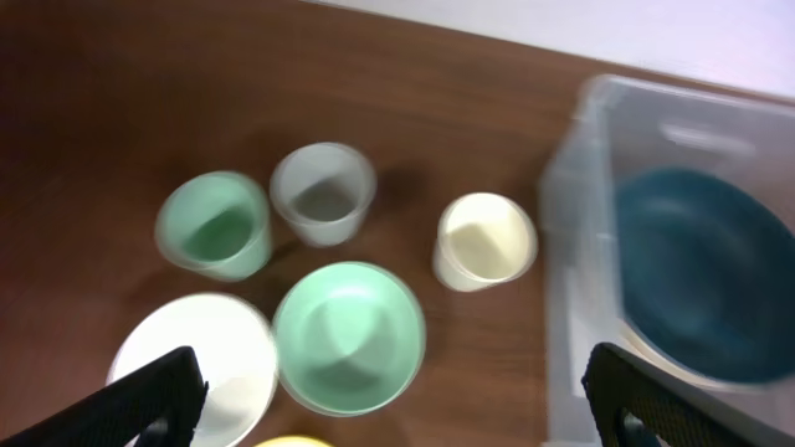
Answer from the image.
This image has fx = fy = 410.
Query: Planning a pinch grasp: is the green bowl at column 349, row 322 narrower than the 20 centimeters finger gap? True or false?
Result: True.
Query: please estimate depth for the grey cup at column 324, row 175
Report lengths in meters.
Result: The camera is 0.386 meters from the grey cup at column 324, row 175.
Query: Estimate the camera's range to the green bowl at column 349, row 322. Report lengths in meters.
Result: That's 0.374 meters.
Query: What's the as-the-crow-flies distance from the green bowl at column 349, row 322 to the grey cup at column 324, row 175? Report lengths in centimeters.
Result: Close to 14.0 centimeters.
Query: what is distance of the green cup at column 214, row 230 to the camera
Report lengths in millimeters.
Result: 378 millimeters.
